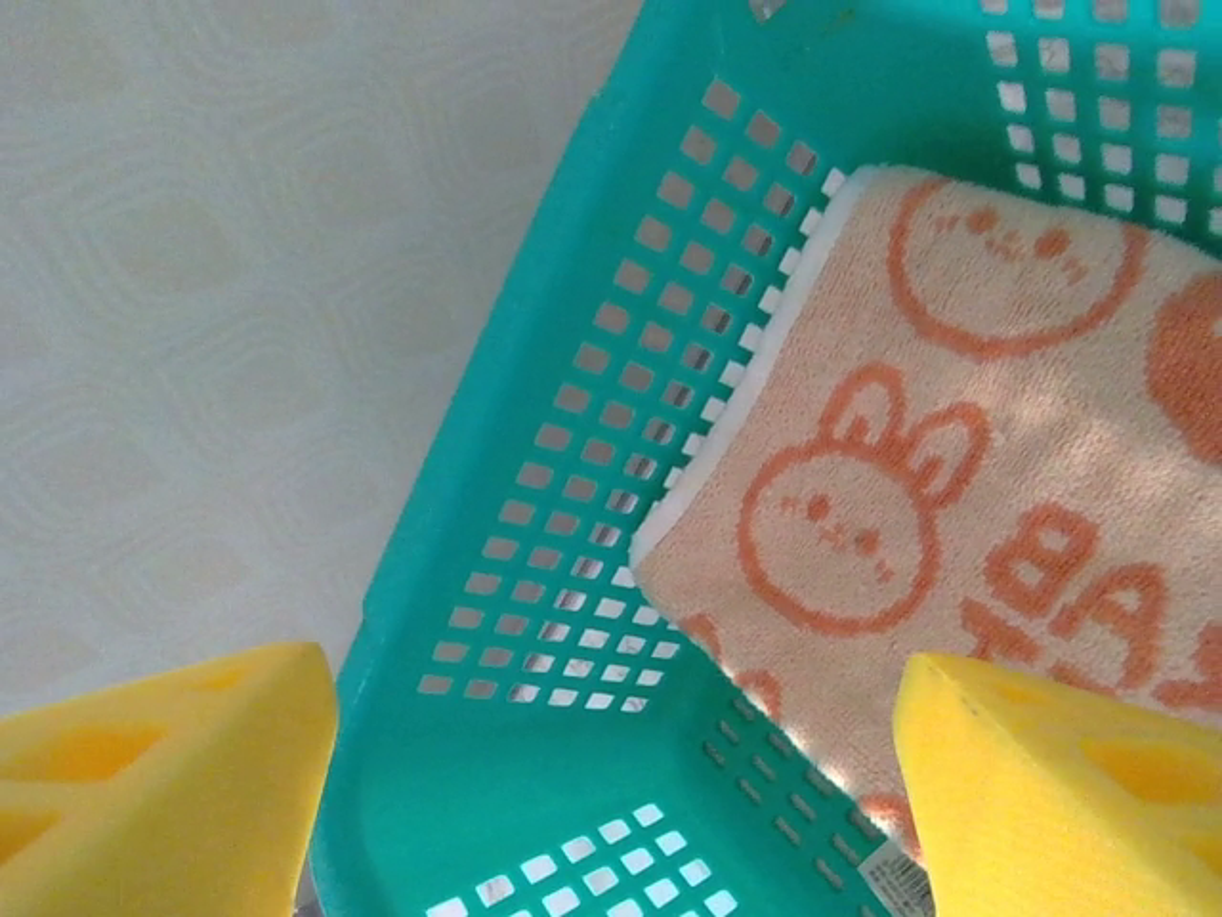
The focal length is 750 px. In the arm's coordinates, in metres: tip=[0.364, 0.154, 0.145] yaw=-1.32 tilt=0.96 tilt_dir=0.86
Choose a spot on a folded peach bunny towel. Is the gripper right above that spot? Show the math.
Folded peach bunny towel: at (955, 497)
Going straight down, the gripper lands at: (889, 661)
Gap right in the image ≈ 0.017 m
Gap up in the image ≈ 0.036 m
Image right, in the arm's axes = (cos(yaw), sin(yaw)) = (cos(-1.32), sin(-1.32)) = (0.248, -0.969)
Image up, in the arm's axes = (-sin(yaw), cos(yaw)) = (0.969, 0.248)
Move = gap right · image right + gap up · image up = 0.017 · (0.248, -0.969) + 0.036 · (0.969, 0.248) = (0.039, -0.008) m
Target = tip + move = (0.364, 0.154) + (0.039, -0.008) = (0.403, 0.146) m
Length of the move = √(0.039² + (-0.008)²) = 0.040 m
Lined up (within 0.02 m)? 0.040 ≥ 0.02, so no
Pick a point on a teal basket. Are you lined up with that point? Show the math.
Teal basket: at (556, 480)
Going straight down, the gripper lands at: (889, 661)
Gap right in the image ≈ -0.064 m
Gap up in the image ≈ 0.042 m
Image right, in the arm's axes = (cos(yaw), sin(yaw)) = (cos(-1.32), sin(-1.32)) = (0.248, -0.969)
Image up, in the arm's axes = (-sin(yaw), cos(yaw)) = (0.969, 0.248)
Move = gap right · image right + gap up · image up = -0.064 · (0.248, -0.969) + 0.042 · (0.969, 0.248) = (0.025, 0.072) m
Target = tip + move = (0.364, 0.154) + (0.025, 0.072) = (0.389, 0.226) m
Length of the move = √(0.025² + 0.072²) = 0.076 m
Lined up (within 0.02 m)? 0.076 ≥ 0.02, so no
